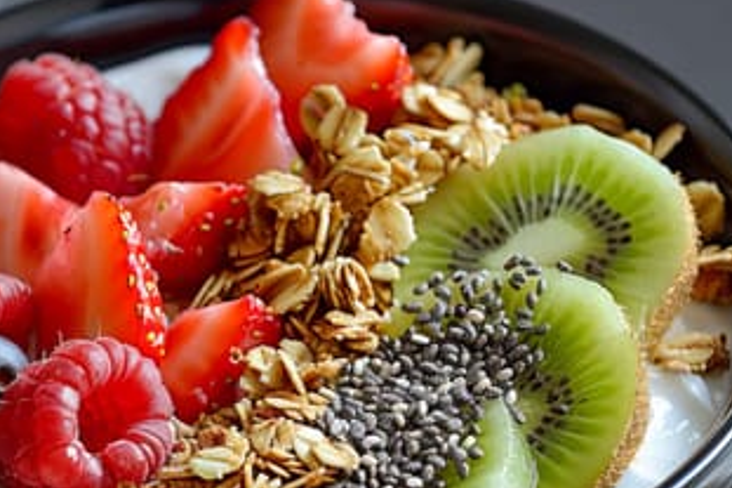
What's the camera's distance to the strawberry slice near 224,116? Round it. 0.44 meters
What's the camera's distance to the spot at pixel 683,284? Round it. 0.41 meters
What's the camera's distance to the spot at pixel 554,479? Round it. 0.39 meters
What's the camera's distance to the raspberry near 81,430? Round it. 0.39 meters
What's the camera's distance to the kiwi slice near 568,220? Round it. 0.42 meters
